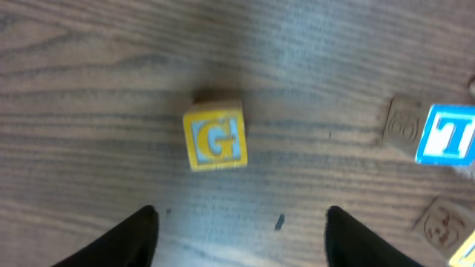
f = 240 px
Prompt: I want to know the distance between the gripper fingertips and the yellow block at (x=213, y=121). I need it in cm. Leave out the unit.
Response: 4.7

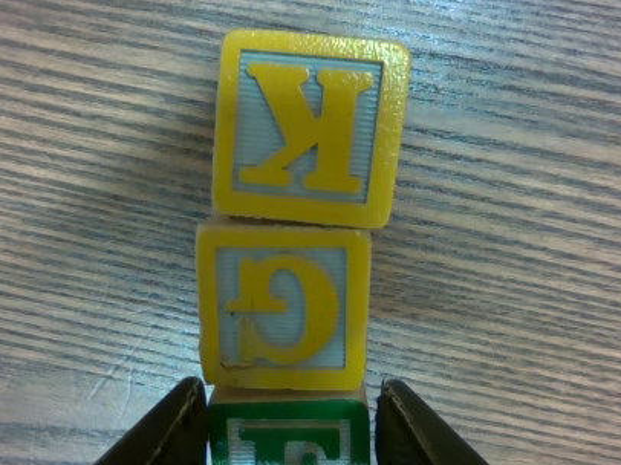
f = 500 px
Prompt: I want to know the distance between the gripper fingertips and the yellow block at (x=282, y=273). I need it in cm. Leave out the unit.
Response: 2.9

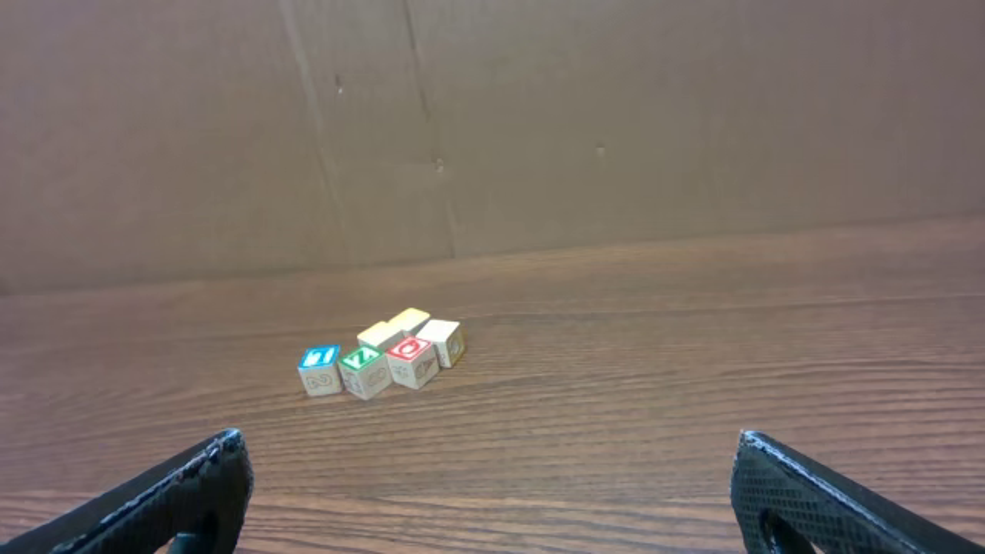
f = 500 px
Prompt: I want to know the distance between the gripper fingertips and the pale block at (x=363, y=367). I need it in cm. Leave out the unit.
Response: 33.0

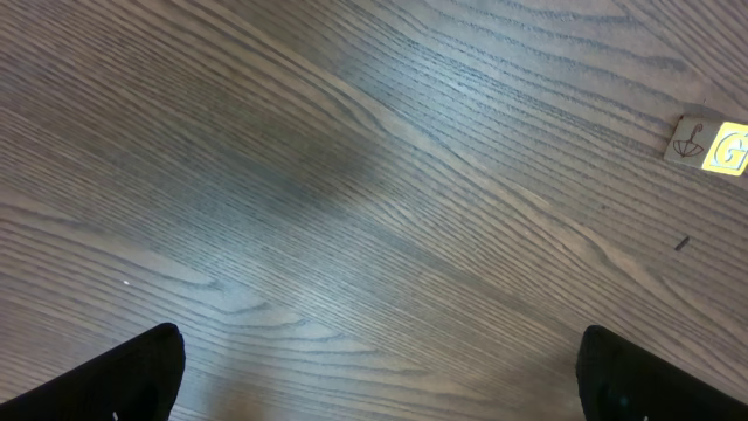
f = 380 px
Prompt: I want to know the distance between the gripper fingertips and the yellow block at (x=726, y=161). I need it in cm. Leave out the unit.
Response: 26.8

